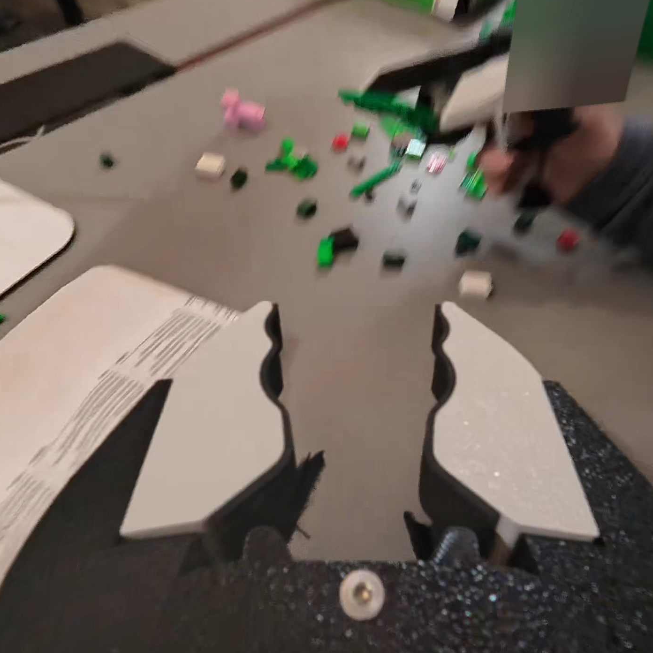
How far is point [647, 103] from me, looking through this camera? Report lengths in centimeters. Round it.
44

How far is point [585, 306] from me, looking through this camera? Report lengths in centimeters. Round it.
28

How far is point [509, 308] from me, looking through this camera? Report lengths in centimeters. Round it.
28

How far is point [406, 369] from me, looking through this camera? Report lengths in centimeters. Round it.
25

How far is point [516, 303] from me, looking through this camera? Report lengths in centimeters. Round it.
28

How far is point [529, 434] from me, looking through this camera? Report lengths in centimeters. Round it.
7

